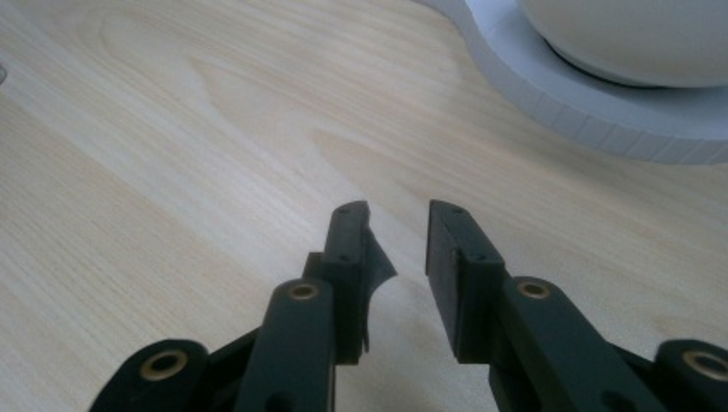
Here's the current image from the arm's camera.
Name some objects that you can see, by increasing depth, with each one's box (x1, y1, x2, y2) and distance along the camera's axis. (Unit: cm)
white bowl: [517, 0, 728, 88], 11.3 cm
light grey round tray: [417, 0, 728, 165], 14.1 cm

